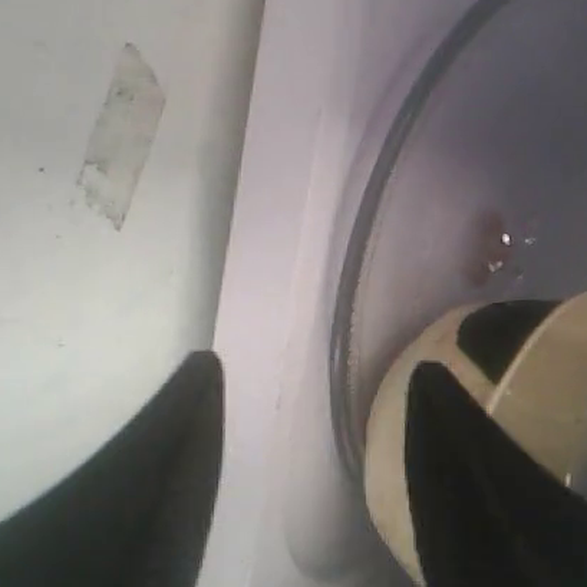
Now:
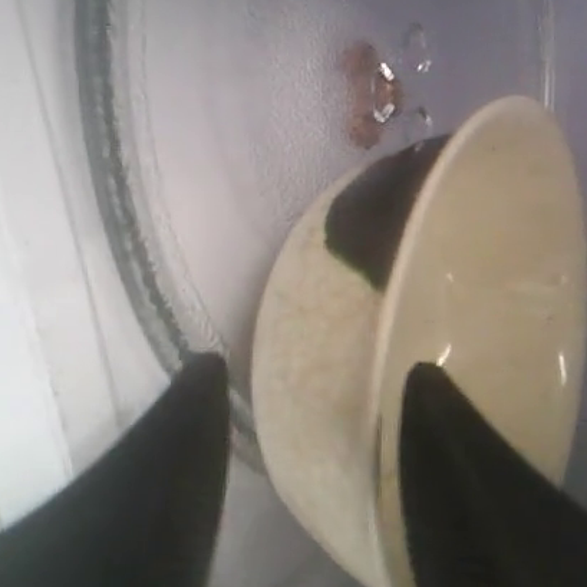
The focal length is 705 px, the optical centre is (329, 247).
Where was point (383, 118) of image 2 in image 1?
[494, 269]
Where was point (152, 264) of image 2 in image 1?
[352, 326]
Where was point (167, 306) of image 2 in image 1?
[348, 358]
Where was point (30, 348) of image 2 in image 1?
[286, 360]
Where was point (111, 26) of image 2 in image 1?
[377, 189]
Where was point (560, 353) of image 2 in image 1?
[573, 475]
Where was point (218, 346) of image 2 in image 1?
[363, 393]
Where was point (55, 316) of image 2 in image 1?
[303, 346]
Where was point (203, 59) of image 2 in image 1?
[409, 212]
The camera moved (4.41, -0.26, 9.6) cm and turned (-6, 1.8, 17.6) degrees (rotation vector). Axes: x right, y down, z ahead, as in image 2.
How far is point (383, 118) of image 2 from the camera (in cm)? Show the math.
Match in image 1: (494, 269)
Lens distortion: small
With the camera's turn undone = (494, 269) rotated by (6, -1.8, -17.6) degrees = (460, 149)
Parallax in x = 460 − 383 = 77 px
Pixels from centre = 460 − 329 = 131 px
Depth = (focal length × move right − pixels from centre × move ahead) ÷ parallax = (705 × 4.41 − 131 × 9.6) ÷ 77 = (3109.05 − 1257.6) ÷ 77 = 1851.45 ÷ 77 = 24.0 cm
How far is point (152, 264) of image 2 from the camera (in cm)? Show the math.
Match in image 1: (352, 326)
Lens distortion: small
With the camera's turn undone = (352, 326) rotated by (6, -1.8, -17.6) degrees = (342, 246)
Parallax in x = 342 − 152 = 190 px
Pixels from centre = 342 − 329 = 13 px
Depth = (focal length × move right − pixels from centre × move ahead) ÷ parallax = (705 × 4.41 − 13 × 9.6) ÷ 190 = (3109.05 − 124.8) ÷ 190 = 2984.25 ÷ 190 = 15.7 cm
